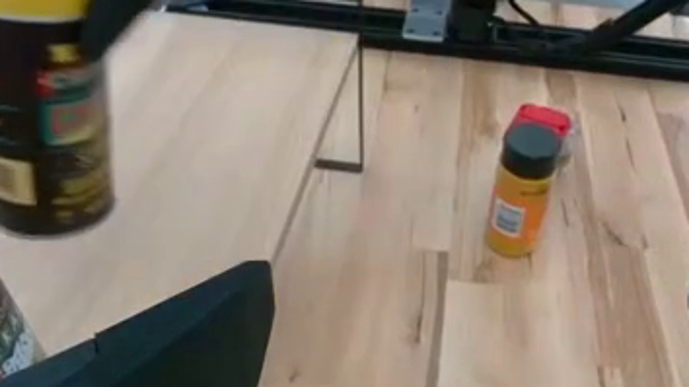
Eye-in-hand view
Prompt: Is pixel (86, 212) located more distant from the camera compared to pixel (662, 92)? Reply YES or NO.
Response: NO

Prompt: Which is farther from the spot the photo was taken from, pixel (384, 238) or pixel (185, 374)?
Response: pixel (384, 238)

Prompt: Can you tell me which is farther away, pixel (324, 255) or pixel (285, 211)?
Response: pixel (324, 255)

Prompt: Estimate the distance from the camera to pixel (310, 72). Report lengths in inches. A rough figure will do.
Response: 19

Prompt: Work out how far pixel (185, 374) is from pixel (86, 212). Report lengths in inches. A rough figure will do.
Response: 8

Prompt: Tell me how far it is between pixel (324, 255) and pixel (285, 211). Report lengths in inches. A rough figure will do.
Response: 7

